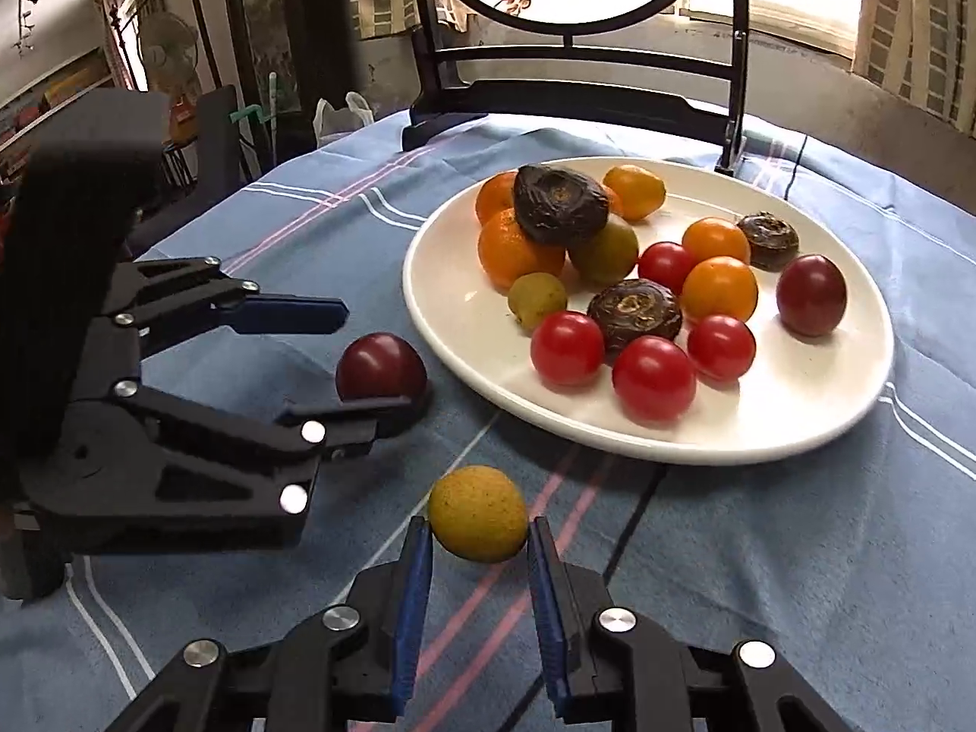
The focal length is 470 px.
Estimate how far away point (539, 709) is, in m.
0.120
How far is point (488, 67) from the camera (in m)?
1.075
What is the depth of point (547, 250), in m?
0.219
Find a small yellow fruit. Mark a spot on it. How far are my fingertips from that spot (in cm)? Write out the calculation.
Where the fingertips would meet: at (484, 541), depth ~ 12.9 cm
Small yellow fruit: at (477, 514), depth ~ 11.4 cm
Ahead = object depth - fingertip depth = 11.4 - 12.9 = -1.5 cm
Right of the fingertips ~ -0.2 cm
Down from the fingertips ~ -1.1 cm
Straight-line distance = sqrt(ahead**2 + right**2 + down**2) = sqrt((-1.5)**2 + (-0.2)**2 + (-1.1)**2) = 1.9 cm
